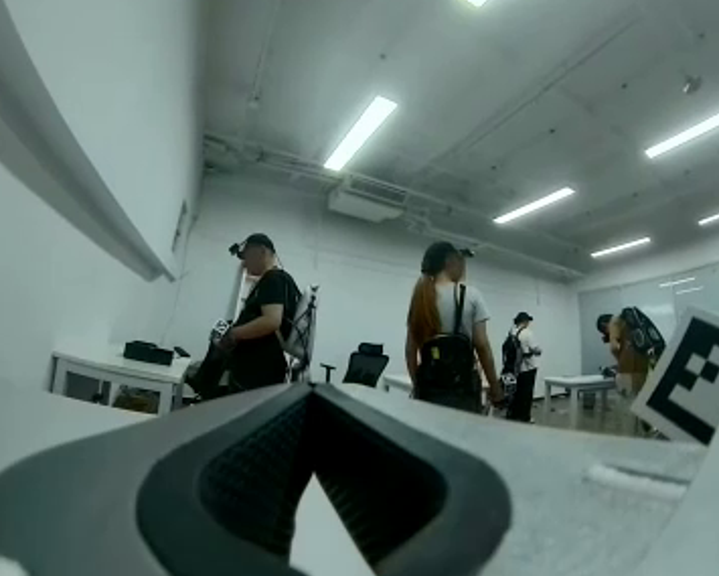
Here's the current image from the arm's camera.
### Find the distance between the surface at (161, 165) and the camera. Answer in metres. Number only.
1.538

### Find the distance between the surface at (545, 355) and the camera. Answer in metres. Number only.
5.700

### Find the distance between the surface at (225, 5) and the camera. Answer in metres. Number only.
1.451

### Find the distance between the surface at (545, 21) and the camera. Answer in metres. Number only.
1.623

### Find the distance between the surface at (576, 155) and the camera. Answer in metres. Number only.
3.342

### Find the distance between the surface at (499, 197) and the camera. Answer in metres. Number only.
4.552

